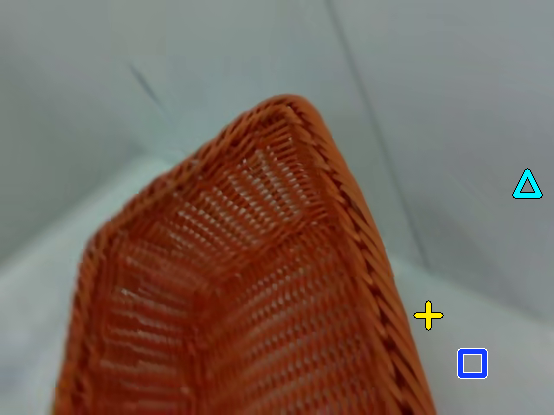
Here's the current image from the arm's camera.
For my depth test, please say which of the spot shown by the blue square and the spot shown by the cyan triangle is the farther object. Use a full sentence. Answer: In this photo, of the spot shown by the blue square and the spot shown by the cyan triangle, the more distant one is the spot shown by the blue square.
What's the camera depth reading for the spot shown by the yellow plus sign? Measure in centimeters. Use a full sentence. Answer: Measured from the camera, the spot shown by the yellow plus sign is 40.8 centimetres away.
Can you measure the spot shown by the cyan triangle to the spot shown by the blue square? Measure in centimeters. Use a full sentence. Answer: Between the spot shown by the cyan triangle and the spot shown by the blue square, the distance is 14.8 centimetres.
